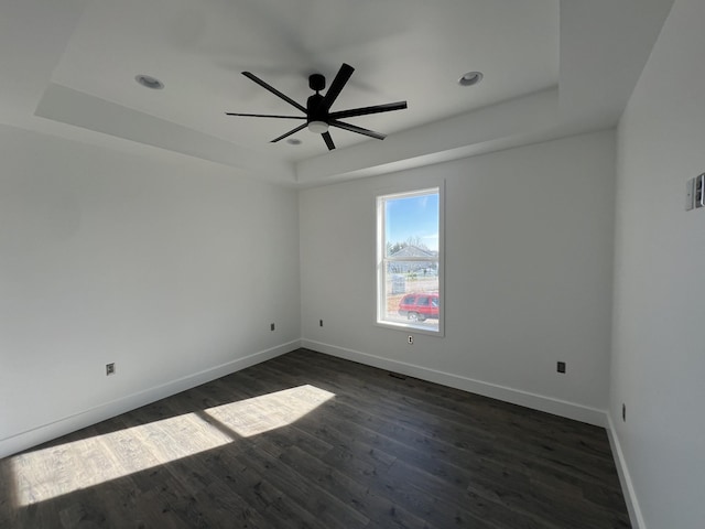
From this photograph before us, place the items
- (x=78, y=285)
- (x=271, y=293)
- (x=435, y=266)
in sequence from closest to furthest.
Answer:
(x=78, y=285) < (x=435, y=266) < (x=271, y=293)

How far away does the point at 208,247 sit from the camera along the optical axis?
139 inches

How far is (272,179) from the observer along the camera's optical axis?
13.1ft

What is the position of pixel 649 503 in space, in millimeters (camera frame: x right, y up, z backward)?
(1440, -1157, -1415)

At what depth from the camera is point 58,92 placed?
2188 mm

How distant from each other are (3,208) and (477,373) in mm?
4397

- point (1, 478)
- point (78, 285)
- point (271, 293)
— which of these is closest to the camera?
point (1, 478)

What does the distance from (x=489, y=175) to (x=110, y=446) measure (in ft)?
13.5

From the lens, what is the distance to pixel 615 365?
7.46 ft

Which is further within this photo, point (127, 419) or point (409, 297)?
point (409, 297)

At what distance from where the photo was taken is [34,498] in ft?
5.99

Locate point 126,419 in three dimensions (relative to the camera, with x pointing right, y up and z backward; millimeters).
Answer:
(-2118, -1448, -2729)

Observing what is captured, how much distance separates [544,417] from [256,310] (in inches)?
138

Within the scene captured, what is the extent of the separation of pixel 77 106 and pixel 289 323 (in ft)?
11.0

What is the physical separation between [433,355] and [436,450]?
1254 millimetres

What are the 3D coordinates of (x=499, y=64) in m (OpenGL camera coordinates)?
(1.03, 1.39, -2.03)

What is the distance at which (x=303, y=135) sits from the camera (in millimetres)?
3209

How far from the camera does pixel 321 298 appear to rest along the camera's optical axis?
4453 millimetres

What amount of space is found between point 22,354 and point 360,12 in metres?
3.47

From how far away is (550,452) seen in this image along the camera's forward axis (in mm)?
2191

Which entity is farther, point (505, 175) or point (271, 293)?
point (271, 293)

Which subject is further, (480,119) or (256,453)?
(480,119)

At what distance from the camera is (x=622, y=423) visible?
199 centimetres
